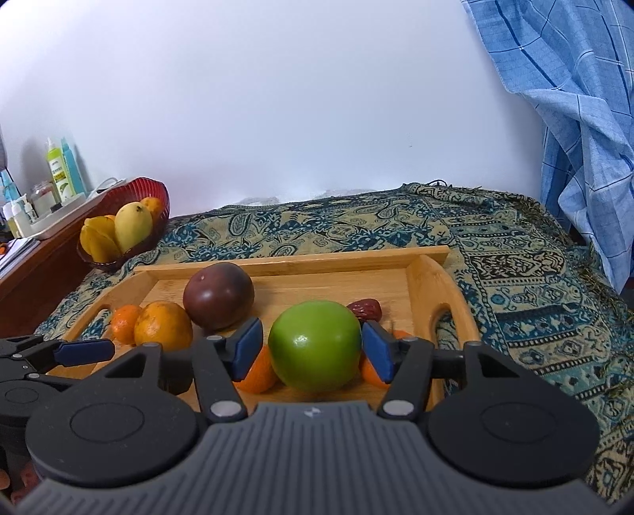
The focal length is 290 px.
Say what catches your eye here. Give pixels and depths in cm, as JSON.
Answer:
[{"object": "green apple", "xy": [315, 351], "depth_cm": 15.0}, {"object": "small dark red date", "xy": [367, 309], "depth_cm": 21.7}, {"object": "tray", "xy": [428, 277], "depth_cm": 22.8}]

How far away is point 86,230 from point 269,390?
0.41 metres

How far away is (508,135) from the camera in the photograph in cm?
47.1

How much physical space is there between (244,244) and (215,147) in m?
0.32

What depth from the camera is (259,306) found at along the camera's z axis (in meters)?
0.27

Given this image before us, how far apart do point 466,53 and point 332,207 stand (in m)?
0.41

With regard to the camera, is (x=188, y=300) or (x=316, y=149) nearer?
(x=188, y=300)

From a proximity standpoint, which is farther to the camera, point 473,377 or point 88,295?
point 88,295

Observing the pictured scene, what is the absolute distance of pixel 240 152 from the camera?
1.947 feet

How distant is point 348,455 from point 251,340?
0.08 meters

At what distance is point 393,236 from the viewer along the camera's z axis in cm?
34.6

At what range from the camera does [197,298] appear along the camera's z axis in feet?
0.76

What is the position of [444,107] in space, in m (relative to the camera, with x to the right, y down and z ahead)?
(0.248, -0.280, 0.477)

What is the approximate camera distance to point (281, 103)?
0.53m

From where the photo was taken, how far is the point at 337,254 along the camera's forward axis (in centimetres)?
28.6

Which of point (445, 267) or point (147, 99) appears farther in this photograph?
point (147, 99)

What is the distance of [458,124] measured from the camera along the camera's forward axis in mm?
487

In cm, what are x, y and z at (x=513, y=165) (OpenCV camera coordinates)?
(41.8, -18.5, 50.0)
